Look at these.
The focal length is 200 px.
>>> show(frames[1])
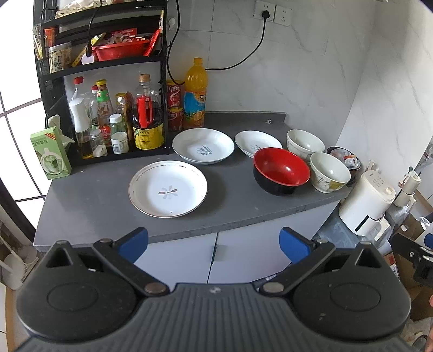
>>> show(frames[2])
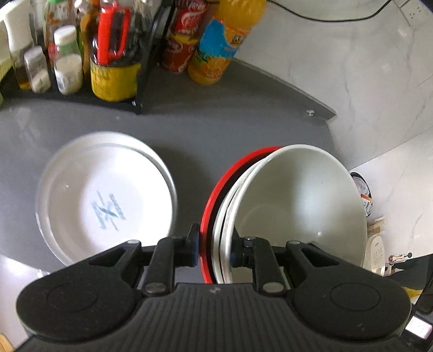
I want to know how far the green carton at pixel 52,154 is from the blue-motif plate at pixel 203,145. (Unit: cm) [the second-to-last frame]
Approximately 50.9 cm.
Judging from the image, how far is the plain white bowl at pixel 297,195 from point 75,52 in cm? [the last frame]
Approximately 39.7 cm.
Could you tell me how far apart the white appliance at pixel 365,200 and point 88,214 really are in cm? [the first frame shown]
Approximately 99.3 cm.
